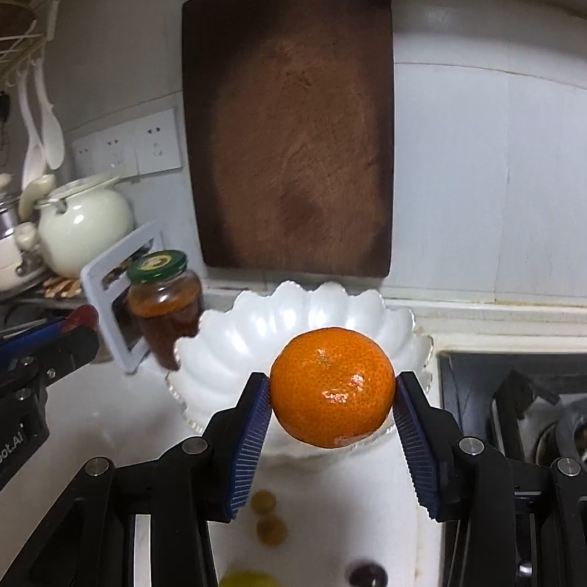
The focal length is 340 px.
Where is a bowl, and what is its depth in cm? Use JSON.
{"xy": [235, 343], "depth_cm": 43.4}
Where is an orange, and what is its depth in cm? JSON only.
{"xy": [331, 378], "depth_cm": 10.6}
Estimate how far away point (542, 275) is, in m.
0.421
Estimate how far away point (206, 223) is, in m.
0.450
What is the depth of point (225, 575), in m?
0.196
